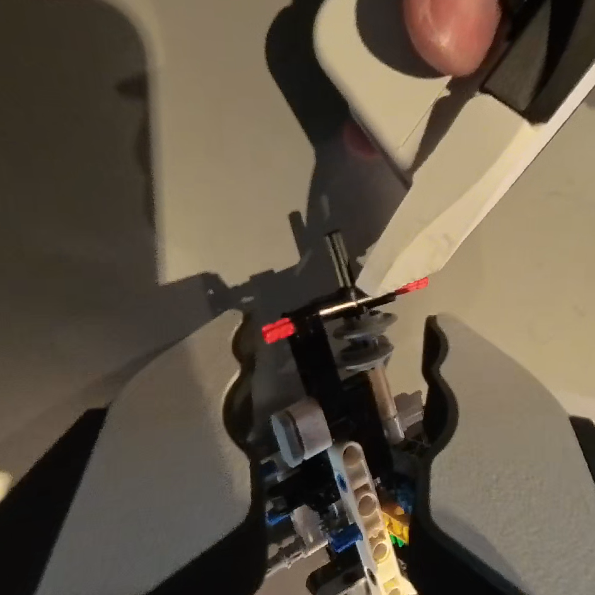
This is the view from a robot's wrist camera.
**Kindly provide the distance between the lego model at x=345, y=459 and the grey bushes at x=365, y=335. (in cm)**
approximately 3.4 centimeters

**Guess how far the point at x=381, y=573 is from the lens. (in cm)**
approximately 13.3 centimeters

**camera to the lego model at x=345, y=459 distance pls
(in cm)**
approximately 13.1 centimeters

